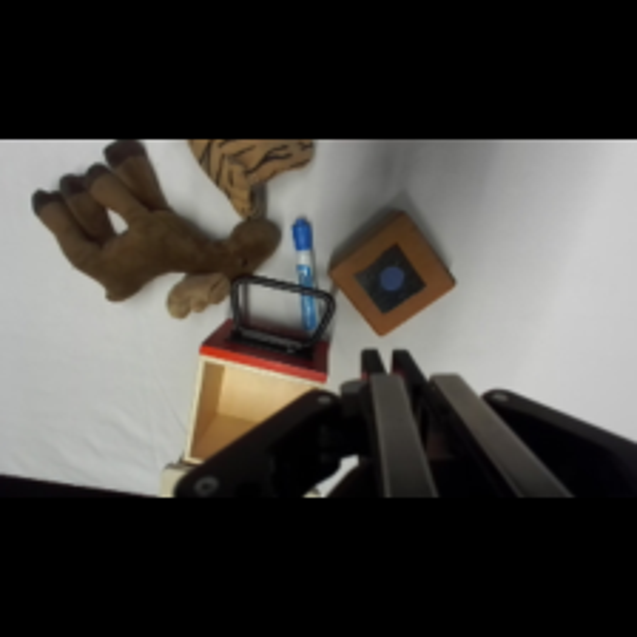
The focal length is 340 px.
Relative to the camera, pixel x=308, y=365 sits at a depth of 32.1 cm.
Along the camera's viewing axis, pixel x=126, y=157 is 31.2 cm out.
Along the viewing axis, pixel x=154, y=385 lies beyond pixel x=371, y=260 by 10.6 cm.
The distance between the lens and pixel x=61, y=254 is 36.8 cm.
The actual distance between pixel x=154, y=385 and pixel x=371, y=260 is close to 30.0 cm.
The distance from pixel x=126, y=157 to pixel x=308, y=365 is 25.2 cm.
